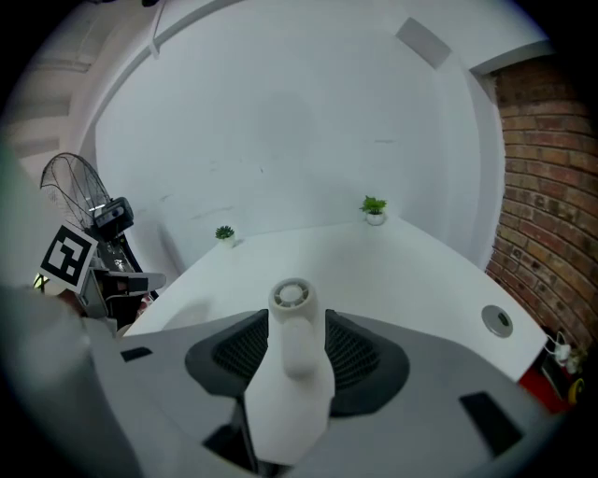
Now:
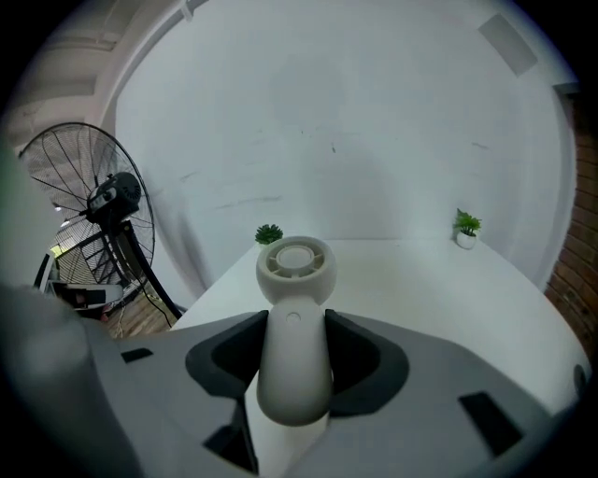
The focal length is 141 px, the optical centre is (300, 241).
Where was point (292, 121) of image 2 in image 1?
[232, 154]
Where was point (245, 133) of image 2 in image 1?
[203, 164]
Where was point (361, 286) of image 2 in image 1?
[272, 254]
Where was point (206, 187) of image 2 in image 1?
[179, 203]
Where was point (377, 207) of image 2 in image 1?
[296, 205]
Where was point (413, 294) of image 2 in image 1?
[303, 255]
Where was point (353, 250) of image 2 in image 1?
[280, 237]
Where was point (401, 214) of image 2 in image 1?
[314, 207]
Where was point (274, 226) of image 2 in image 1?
[227, 227]
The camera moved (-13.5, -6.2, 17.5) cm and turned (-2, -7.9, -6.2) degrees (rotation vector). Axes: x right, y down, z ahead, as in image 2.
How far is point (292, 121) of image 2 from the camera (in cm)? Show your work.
In image 1: (232, 154)
Lens distortion: too large to triangulate
Estimated depth ≈ 29.9 cm
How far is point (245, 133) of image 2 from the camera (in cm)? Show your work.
In image 1: (203, 164)
Lens distortion: too large to triangulate
Estimated depth ≈ 33.3 cm
